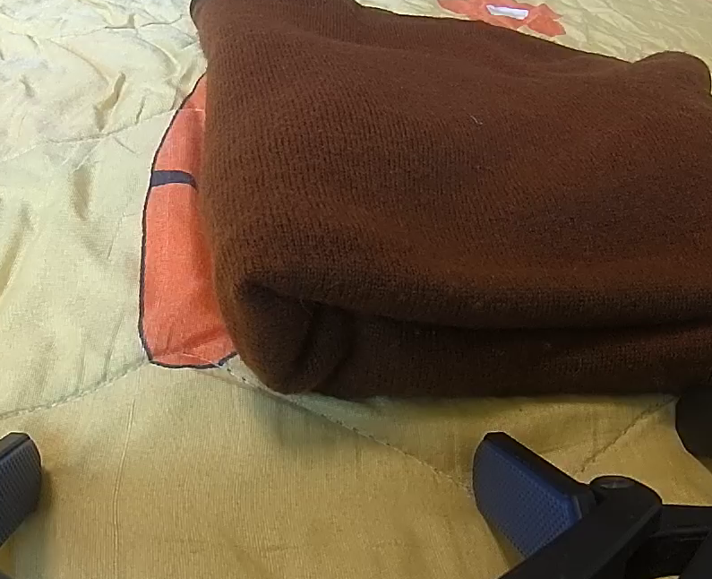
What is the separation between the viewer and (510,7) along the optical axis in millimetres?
478

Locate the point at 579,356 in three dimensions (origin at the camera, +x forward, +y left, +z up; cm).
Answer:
(17.0, -5.9, -1.7)

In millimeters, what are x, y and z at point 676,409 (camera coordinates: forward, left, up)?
(174, -92, -33)

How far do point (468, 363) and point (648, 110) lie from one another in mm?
120

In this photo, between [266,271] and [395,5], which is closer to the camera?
[266,271]

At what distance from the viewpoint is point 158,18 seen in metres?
0.377

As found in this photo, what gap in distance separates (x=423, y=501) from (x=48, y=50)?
0.314m

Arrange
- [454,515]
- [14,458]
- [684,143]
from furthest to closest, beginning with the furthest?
[684,143]
[454,515]
[14,458]

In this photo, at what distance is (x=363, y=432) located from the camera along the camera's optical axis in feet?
0.516

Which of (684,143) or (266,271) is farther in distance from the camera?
(684,143)

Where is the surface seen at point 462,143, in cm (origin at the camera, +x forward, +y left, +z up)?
(19.8, -3.3, 4.4)

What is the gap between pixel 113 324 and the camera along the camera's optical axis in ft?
0.568

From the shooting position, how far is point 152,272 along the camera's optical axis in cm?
18.9

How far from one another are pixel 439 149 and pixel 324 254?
61mm

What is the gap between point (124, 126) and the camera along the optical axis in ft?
0.854

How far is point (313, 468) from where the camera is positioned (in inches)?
5.81

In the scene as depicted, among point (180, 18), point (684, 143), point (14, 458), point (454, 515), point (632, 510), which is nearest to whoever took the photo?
point (632, 510)

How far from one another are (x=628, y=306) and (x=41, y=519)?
0.496 feet

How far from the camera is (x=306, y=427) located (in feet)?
0.512

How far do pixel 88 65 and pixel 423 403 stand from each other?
25.2 cm

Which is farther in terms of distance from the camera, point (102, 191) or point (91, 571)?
point (102, 191)

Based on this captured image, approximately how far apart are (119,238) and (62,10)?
0.900 ft

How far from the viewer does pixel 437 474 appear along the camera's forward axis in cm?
15.1
